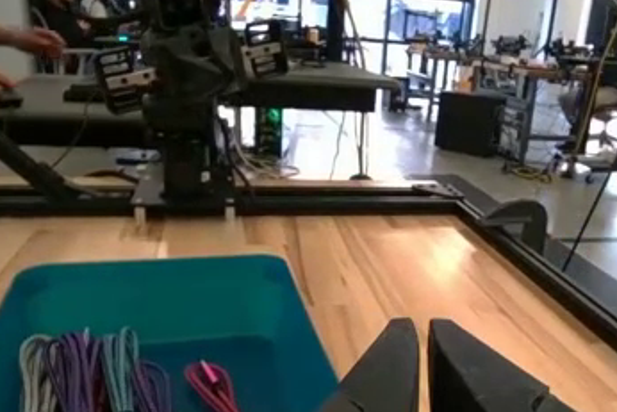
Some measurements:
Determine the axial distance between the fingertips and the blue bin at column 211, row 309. Approximately 34.2 centimetres.
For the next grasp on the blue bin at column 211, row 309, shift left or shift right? Left.
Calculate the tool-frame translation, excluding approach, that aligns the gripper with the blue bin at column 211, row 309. Left by 14.6 centimetres, down by 17.2 centimetres.
